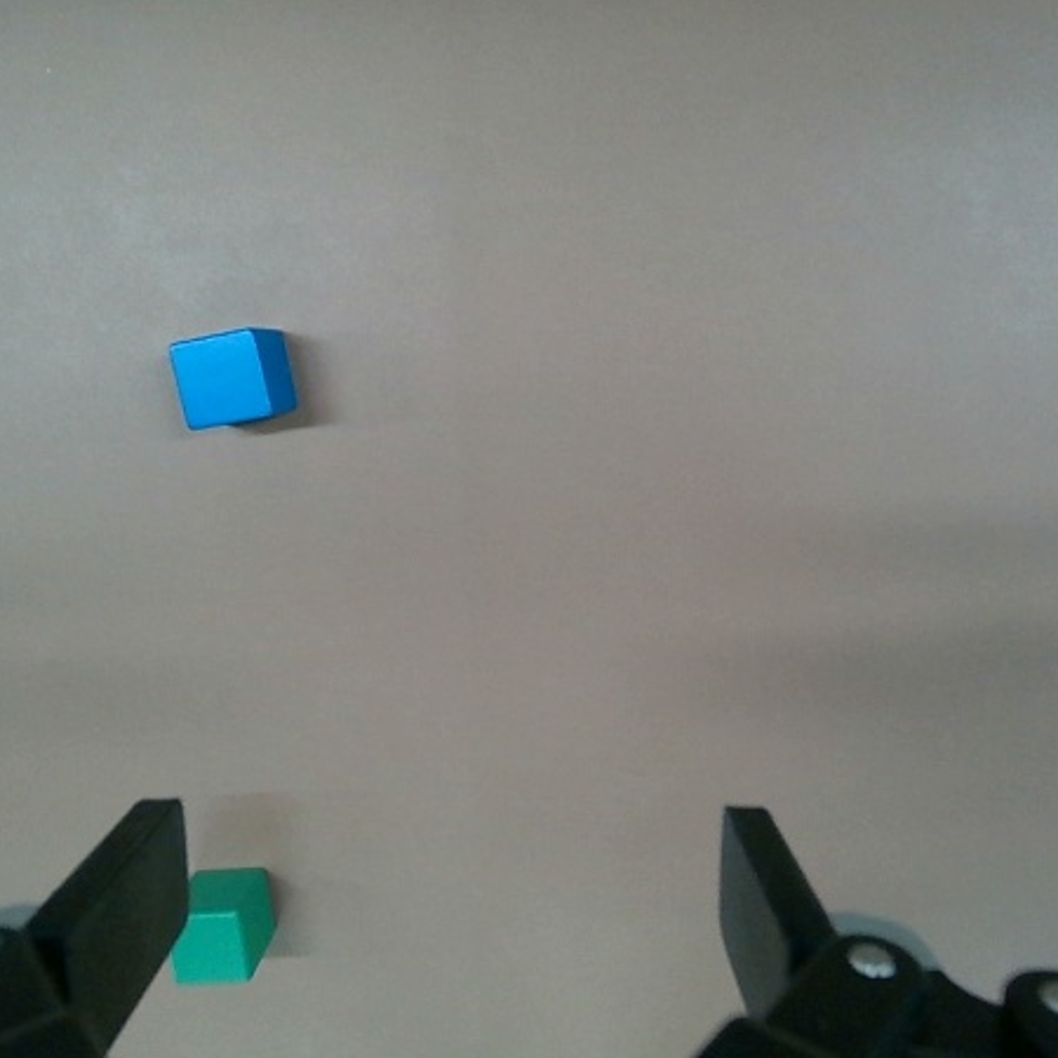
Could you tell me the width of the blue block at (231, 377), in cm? It measures about 6.6 cm.
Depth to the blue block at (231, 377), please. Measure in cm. I'd say 49.7 cm.
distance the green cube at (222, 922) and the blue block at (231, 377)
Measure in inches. Estimated: 13.1 in.
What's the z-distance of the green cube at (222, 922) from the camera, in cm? That's 55.6 cm.
